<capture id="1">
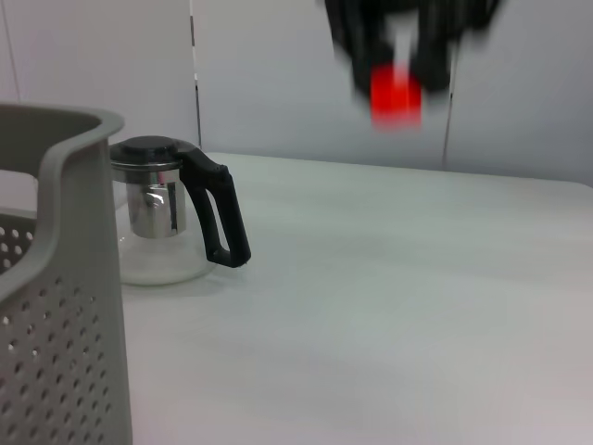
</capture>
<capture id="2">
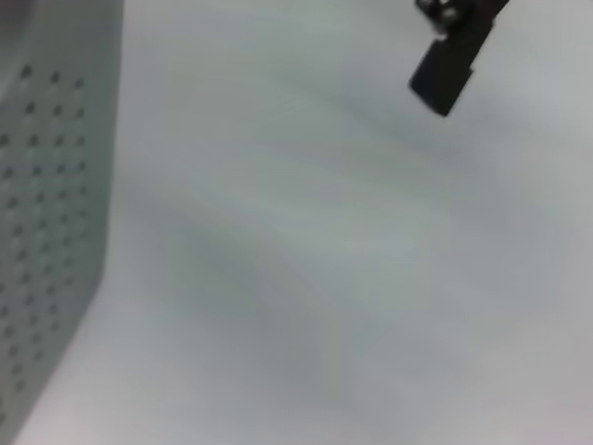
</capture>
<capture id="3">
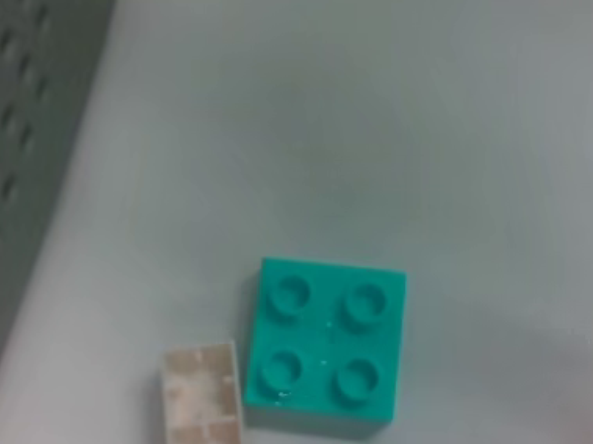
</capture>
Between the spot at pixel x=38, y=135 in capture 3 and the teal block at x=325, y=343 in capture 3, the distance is 72 mm.
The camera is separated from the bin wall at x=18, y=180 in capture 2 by 175 mm.
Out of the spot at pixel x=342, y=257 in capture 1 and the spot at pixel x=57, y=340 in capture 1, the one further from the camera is the spot at pixel x=342, y=257 in capture 1.
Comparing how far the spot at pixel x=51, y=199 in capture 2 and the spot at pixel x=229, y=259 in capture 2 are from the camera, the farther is the spot at pixel x=229, y=259 in capture 2.
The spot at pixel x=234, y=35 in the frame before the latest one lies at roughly 382 mm from the camera.
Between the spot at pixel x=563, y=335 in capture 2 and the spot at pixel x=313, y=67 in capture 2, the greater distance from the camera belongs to the spot at pixel x=313, y=67 in capture 2.
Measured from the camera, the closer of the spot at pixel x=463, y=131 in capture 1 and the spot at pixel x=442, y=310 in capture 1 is the spot at pixel x=442, y=310 in capture 1.
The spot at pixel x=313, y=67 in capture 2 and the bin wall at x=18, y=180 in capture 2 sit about 224 mm from each other.
